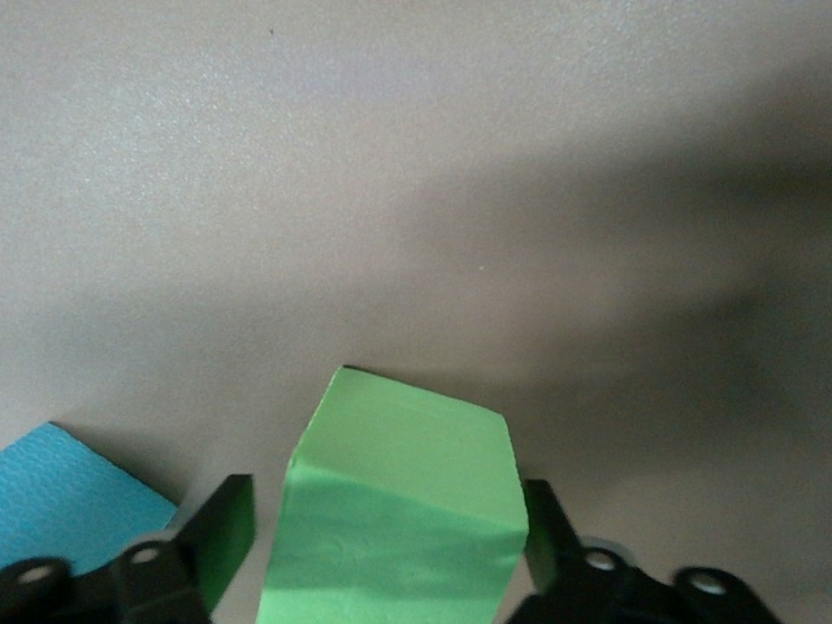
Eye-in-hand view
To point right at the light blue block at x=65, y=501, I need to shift 4.2 inches to the left and 0.1 inches up.
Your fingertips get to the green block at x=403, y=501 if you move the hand 0.3 inches to the right, 1.0 inches up and 1.9 inches back.
